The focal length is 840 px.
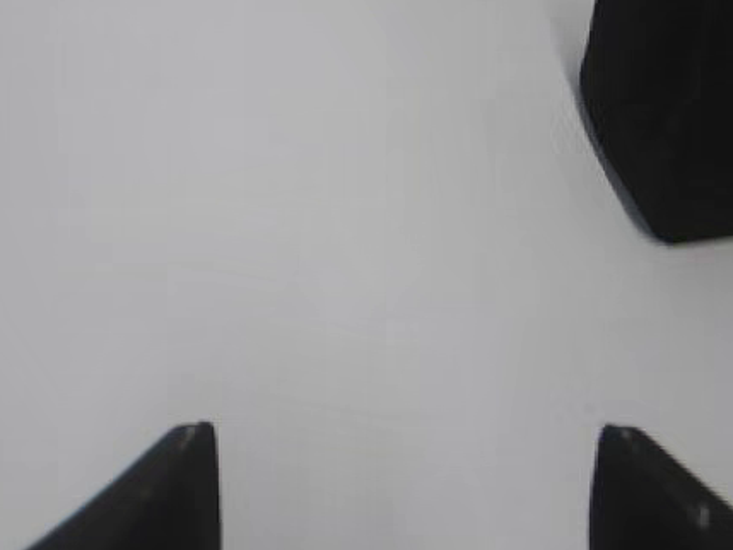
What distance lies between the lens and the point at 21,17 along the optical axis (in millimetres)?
557

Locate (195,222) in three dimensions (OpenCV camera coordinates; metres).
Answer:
(-0.086, -0.026, 0.426)

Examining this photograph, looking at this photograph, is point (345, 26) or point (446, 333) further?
point (345, 26)

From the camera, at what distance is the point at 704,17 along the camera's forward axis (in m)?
0.334

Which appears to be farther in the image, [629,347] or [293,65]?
[293,65]

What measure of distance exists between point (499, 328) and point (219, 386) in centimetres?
12.5

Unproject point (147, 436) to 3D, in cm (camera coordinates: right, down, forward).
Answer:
(-8.8, 6.5, 34.4)

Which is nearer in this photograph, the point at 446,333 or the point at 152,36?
the point at 446,333

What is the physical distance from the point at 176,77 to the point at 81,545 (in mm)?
457

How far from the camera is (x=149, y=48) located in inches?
20.87

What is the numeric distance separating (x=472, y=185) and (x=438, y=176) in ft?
0.062

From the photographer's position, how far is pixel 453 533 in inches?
12.28

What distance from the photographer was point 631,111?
403 mm

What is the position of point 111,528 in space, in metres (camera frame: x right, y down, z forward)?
(-0.026, 0.026, 0.087)

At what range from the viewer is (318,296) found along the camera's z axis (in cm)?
39.1

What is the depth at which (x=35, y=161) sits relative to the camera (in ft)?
1.515

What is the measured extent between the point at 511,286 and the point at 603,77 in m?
0.125

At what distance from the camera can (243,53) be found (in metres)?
0.523

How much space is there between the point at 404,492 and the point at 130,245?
0.188m

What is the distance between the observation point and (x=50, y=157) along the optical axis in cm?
46.3

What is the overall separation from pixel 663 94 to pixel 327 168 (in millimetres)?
174
